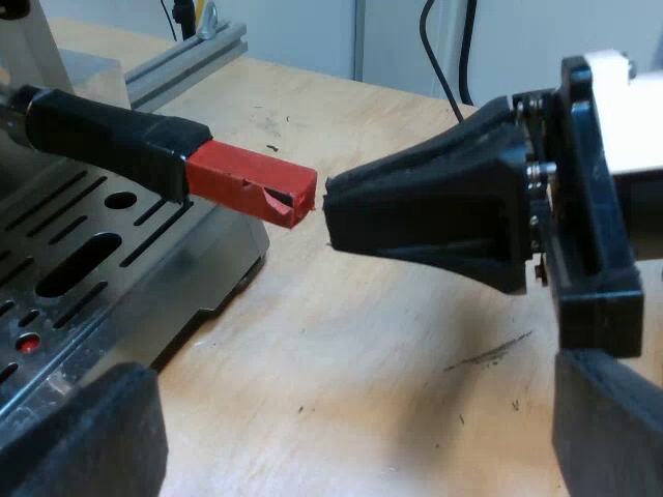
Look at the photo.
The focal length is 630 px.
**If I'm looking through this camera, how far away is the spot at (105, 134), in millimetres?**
Roughly 237 mm from the viewpoint.

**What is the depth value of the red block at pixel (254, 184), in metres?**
About 0.223 m.

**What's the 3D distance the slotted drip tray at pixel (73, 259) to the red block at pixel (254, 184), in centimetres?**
My estimate is 16.5 cm.

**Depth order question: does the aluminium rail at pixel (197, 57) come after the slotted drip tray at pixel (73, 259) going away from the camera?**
yes

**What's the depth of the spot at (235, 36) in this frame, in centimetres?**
The spot at (235, 36) sits about 68.3 cm away.

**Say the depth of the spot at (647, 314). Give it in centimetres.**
Close to 39.7 cm.

